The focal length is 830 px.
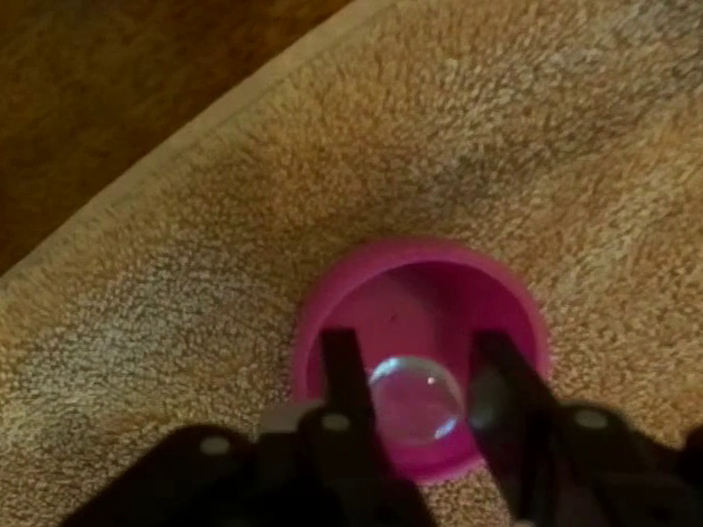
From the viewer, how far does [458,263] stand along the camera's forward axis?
7.39 inches

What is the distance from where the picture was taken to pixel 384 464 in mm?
116

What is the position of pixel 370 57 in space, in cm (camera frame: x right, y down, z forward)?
(0.4, -5.0, 20.5)

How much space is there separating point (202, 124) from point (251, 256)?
36mm

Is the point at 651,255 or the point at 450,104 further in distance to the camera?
the point at 651,255

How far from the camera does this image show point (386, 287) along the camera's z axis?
0.205 m

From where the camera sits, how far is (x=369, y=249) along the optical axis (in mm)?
199

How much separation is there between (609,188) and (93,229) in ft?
0.440

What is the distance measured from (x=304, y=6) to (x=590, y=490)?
13.6 centimetres

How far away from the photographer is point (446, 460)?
20.4 cm

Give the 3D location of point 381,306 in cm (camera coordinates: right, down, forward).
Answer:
(0.7, 1.1, 20.7)

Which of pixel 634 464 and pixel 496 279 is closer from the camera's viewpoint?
pixel 634 464

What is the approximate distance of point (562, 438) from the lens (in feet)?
0.417

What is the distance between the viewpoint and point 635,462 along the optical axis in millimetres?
119

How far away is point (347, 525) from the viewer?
0.095 m

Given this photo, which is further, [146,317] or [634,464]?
[146,317]

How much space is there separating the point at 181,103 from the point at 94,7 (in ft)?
0.099
